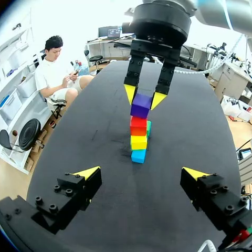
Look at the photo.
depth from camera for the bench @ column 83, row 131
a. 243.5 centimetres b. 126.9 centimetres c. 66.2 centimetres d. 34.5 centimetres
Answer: d.
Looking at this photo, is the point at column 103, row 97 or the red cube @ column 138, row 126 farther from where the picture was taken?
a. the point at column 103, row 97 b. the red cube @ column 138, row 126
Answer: a.
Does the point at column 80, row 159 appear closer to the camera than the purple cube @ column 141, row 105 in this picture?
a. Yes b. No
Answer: b.
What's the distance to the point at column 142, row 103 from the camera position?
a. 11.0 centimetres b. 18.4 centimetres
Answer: b.
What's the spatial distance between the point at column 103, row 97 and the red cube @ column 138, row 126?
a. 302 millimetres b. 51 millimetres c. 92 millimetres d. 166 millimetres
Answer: a.
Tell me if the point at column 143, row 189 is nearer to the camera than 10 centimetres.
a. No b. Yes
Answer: a.
